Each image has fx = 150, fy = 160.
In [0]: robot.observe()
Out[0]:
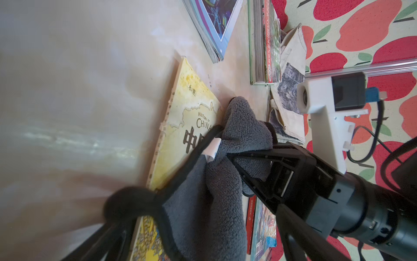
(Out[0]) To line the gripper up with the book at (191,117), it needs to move 14 mm left.
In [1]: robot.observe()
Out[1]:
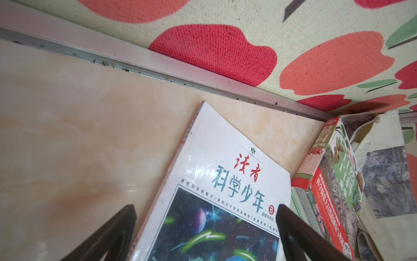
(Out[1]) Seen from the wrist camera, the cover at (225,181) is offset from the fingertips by 22 mm right.
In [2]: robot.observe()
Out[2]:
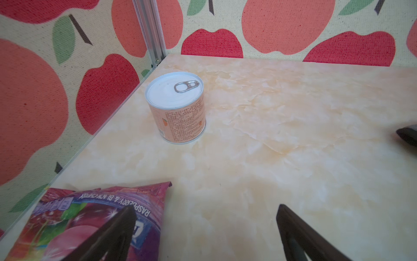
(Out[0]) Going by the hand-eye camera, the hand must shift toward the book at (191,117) up.
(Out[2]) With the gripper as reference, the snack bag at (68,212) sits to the left.
